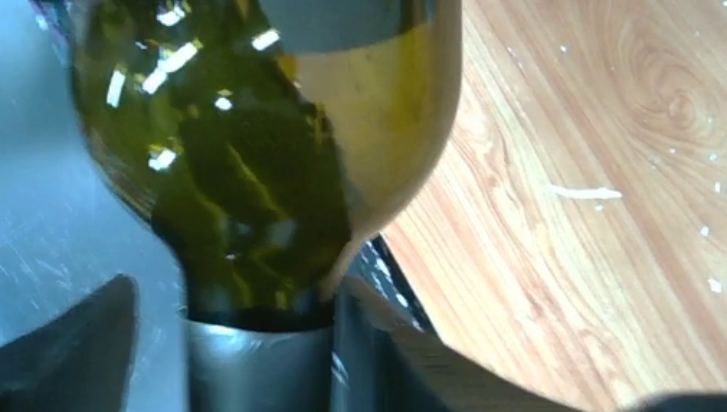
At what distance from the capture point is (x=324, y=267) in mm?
109

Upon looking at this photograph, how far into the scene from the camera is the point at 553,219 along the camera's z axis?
0.345 m

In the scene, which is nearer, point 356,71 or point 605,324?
point 356,71

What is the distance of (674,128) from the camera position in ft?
1.041

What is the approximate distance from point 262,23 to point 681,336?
0.305m

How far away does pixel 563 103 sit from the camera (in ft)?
1.098

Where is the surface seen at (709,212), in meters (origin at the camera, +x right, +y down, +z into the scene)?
(0.159, 0.003, 0.317)

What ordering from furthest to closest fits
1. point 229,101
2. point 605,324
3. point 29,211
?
point 29,211 > point 605,324 > point 229,101

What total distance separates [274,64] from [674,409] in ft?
0.240

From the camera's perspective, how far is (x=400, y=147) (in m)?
0.108

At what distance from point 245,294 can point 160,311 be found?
1.315ft

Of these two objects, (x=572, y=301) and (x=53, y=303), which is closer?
(x=572, y=301)

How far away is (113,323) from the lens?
118 mm

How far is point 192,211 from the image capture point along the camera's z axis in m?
0.101

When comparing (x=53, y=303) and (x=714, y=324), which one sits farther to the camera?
(x=53, y=303)

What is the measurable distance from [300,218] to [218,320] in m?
0.023

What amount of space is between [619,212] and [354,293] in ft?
0.792

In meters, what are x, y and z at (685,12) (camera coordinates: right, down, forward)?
(0.144, -0.088, 0.308)

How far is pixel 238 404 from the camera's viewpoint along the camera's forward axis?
0.104 metres

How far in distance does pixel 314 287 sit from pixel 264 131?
1.16 inches

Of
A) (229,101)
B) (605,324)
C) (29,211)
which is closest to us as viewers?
(229,101)

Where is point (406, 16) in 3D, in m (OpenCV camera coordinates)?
(0.007, -0.031, 0.103)

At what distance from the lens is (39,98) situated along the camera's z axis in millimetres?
495
